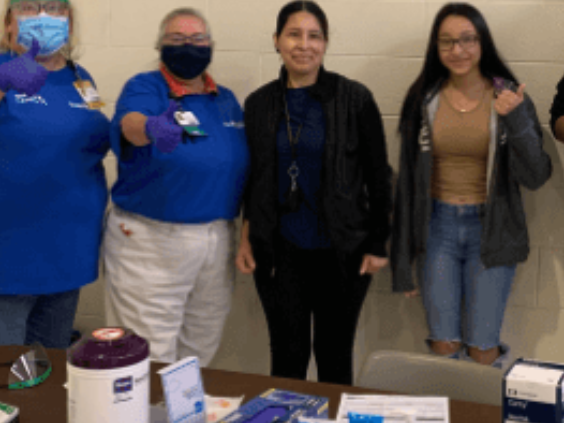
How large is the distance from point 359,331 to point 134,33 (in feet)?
4.95

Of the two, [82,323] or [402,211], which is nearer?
[402,211]

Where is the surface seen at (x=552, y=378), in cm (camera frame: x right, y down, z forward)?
(42, 26, 153)

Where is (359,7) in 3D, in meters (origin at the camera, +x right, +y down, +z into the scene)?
(0.29, -0.77, 3.79)

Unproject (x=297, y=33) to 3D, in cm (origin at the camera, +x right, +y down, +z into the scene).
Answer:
(5, -60, 339)

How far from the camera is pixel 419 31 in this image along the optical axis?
3.71m

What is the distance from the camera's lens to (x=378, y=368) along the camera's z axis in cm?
247

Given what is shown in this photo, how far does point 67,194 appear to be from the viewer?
10.7 ft

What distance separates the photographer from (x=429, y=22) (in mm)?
3692

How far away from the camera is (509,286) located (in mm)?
3516

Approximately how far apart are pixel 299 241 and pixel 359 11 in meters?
0.94

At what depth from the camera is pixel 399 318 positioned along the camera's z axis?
388 centimetres

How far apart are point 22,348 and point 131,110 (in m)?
1.10

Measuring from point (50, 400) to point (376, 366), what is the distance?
30.5 inches

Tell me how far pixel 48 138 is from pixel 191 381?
4.72 ft

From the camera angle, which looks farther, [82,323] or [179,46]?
[82,323]

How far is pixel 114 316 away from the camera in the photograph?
3.65m

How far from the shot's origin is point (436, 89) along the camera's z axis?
3487 millimetres

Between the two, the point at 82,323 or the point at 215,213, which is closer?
the point at 215,213

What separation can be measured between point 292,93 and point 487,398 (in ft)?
4.87

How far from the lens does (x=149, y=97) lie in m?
3.38
